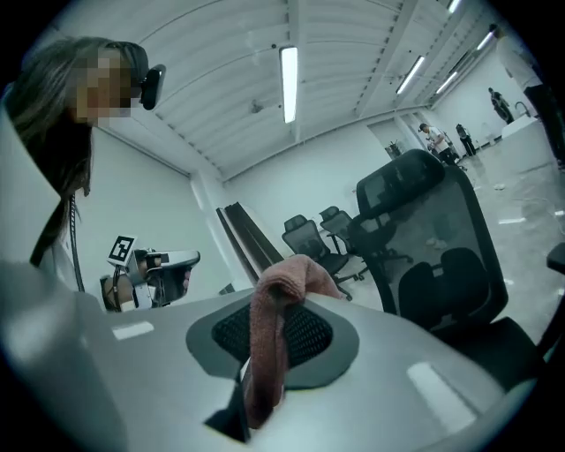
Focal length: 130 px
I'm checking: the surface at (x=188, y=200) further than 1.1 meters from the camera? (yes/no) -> yes
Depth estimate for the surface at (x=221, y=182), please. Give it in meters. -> 2.881 meters
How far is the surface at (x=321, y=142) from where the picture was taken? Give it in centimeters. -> 297.0 centimeters
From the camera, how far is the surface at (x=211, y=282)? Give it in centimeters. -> 132.9 centimeters
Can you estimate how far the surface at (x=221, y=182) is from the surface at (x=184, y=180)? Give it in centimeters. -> 108.9 centimeters
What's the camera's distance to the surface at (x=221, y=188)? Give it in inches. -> 106.7 inches
